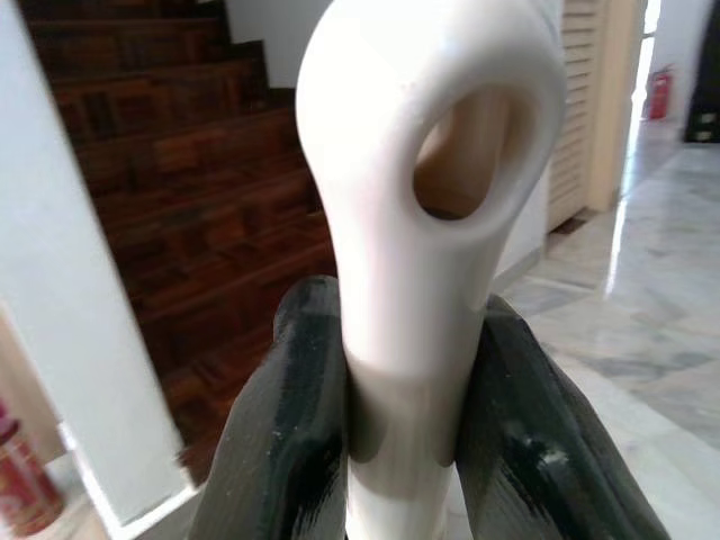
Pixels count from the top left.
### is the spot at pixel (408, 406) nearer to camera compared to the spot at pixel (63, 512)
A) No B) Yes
B) Yes

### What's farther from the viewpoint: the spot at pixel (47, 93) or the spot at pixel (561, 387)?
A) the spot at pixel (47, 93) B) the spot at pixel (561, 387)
A) the spot at pixel (47, 93)

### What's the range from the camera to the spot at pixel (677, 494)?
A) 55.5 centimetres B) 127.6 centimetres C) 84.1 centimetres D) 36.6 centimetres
C) 84.1 centimetres

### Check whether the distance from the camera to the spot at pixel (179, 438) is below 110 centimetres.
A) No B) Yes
B) Yes

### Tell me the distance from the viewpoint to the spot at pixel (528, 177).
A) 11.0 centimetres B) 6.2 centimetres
B) 6.2 centimetres

